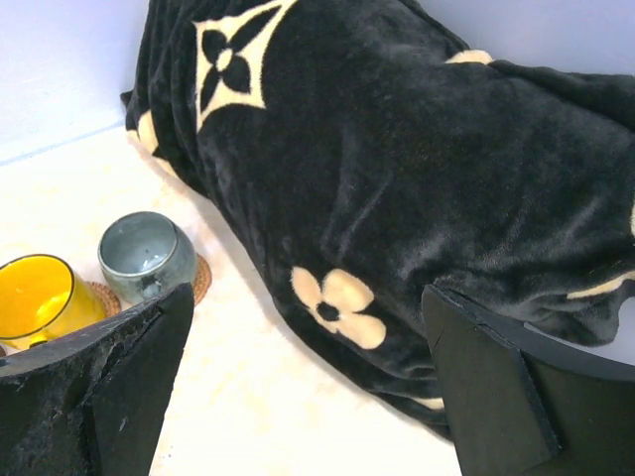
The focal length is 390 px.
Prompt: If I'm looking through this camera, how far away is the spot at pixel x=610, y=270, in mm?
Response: About 249 millimetres

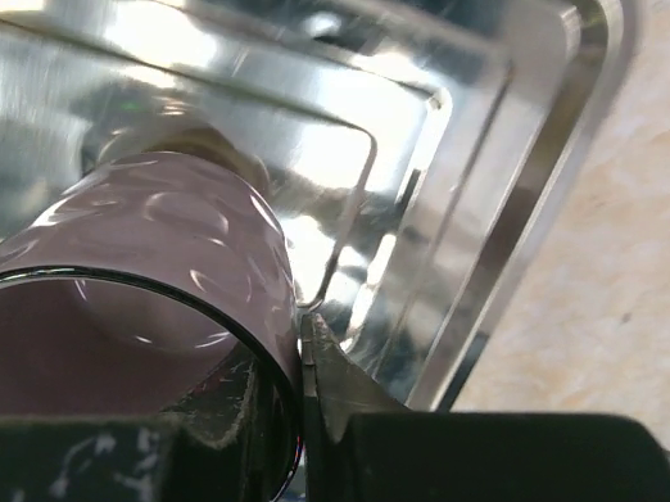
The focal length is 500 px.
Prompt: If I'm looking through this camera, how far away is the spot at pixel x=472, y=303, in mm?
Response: About 247 millimetres

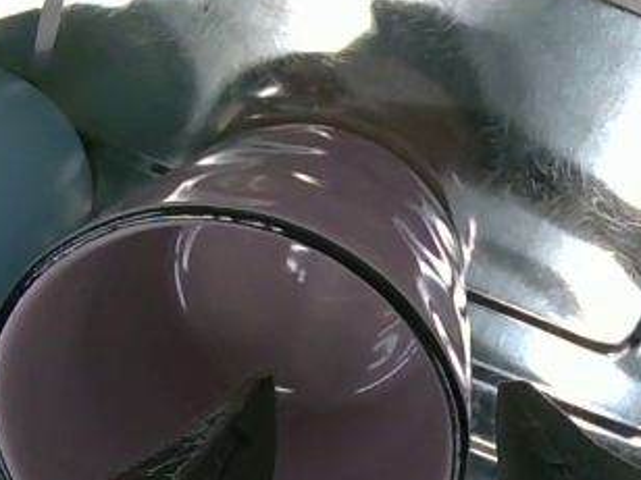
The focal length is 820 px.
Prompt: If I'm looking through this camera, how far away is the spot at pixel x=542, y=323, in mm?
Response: About 219 millimetres

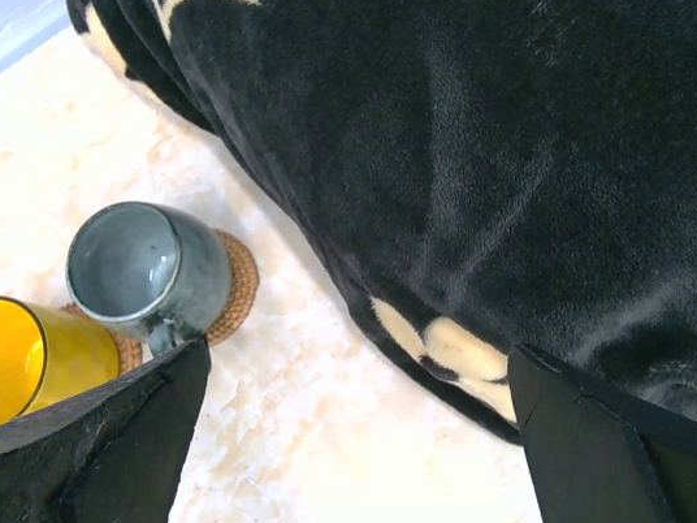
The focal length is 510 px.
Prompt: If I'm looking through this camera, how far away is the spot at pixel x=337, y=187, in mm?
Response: About 213 millimetres

